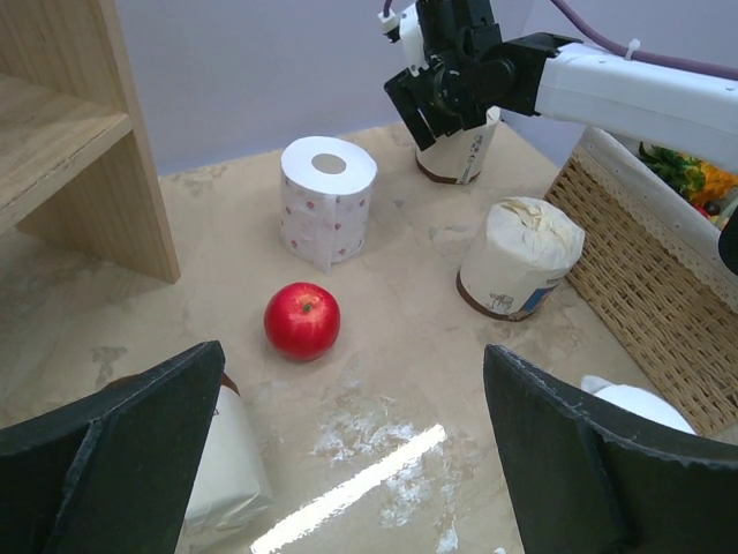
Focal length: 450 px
(1) In the camera image, which one lacks the other on its left side: the red apple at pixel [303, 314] or the cream paper-wrapped cylindrical roll at pixel [454, 161]?
Solution: the red apple
(2) Pulled directly away from the camera, would the red apple lead the way ahead of the cream paper-wrapped cylindrical roll at pixel [454, 161]?
Solution: no
